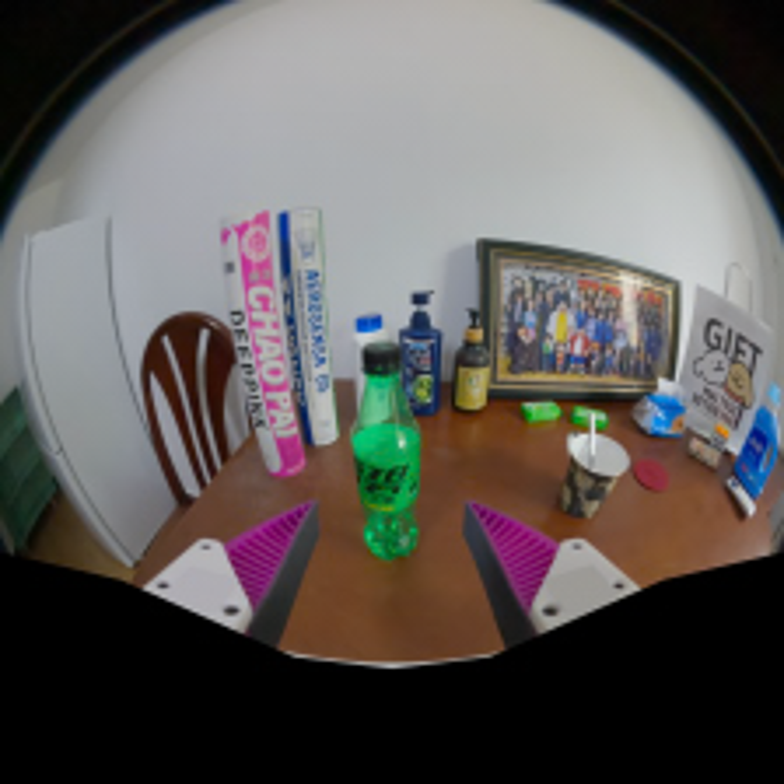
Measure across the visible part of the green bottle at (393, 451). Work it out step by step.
True span ≈ 5.4 cm
Endpoints: (355, 451), (418, 451)
Span in the image = 418 − 355 = 63 px
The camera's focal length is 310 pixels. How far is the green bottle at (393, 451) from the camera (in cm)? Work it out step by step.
Distance = focal length × true span ÷ span in the image = 310 × 5.4 ÷ 63 = 26.6 cm
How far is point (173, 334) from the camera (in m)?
0.639
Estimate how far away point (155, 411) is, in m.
0.698
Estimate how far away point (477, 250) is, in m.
0.595
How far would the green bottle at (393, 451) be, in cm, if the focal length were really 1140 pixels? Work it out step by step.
Distance = focal length × true span ÷ span in the image = 1140 × 5.4 ÷ 63 = 97.7 cm
